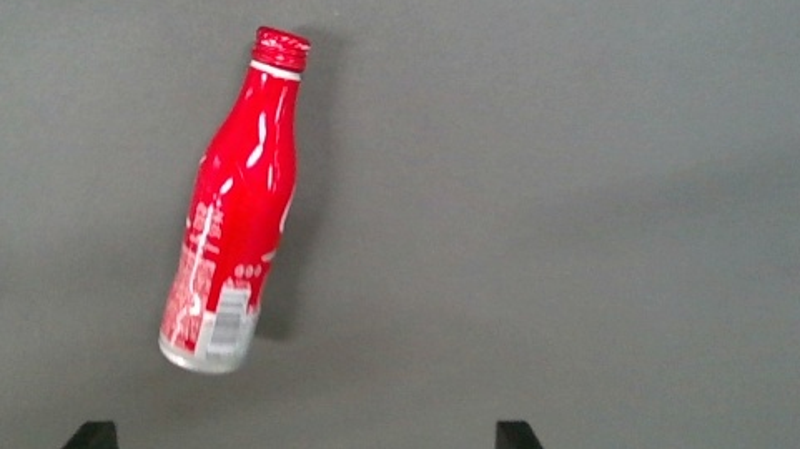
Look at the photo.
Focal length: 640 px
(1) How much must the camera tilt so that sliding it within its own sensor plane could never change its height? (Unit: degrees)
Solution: 16°.
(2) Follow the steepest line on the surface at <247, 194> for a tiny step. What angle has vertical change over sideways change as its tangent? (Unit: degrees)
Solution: 13°.
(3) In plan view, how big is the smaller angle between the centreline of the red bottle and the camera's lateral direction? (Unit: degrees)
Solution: 73°.
